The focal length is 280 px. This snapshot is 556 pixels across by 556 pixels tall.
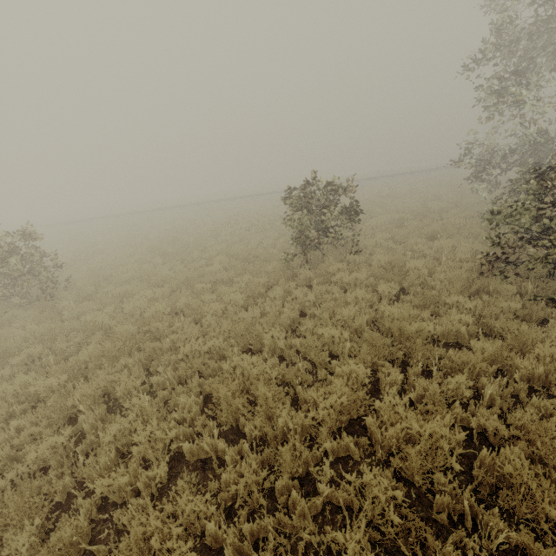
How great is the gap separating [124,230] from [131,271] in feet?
46.2

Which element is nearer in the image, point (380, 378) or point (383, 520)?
point (383, 520)

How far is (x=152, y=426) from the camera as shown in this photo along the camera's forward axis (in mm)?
4328

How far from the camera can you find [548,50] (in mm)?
11461

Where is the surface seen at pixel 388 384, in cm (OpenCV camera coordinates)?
(186, 178, 466)

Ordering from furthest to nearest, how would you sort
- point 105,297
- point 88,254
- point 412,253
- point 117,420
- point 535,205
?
1. point 88,254
2. point 412,253
3. point 105,297
4. point 535,205
5. point 117,420

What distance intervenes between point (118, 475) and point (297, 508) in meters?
2.40

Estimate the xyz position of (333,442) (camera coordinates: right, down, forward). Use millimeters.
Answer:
(740, 2208, 3729)

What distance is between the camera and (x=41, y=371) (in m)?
6.49

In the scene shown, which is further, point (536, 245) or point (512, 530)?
point (536, 245)

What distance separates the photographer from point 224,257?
1155cm

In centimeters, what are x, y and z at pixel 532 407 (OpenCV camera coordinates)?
(352, 179, 385)

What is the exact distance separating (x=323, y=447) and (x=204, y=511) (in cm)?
167

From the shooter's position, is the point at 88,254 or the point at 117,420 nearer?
the point at 117,420

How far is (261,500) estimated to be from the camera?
3139 millimetres

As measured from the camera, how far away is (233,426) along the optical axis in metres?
4.50

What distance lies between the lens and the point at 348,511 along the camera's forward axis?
323cm

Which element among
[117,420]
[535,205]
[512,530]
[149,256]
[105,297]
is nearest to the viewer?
[512,530]

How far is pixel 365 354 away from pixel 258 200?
2836cm

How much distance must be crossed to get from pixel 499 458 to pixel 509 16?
1556 cm

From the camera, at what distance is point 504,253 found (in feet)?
21.4
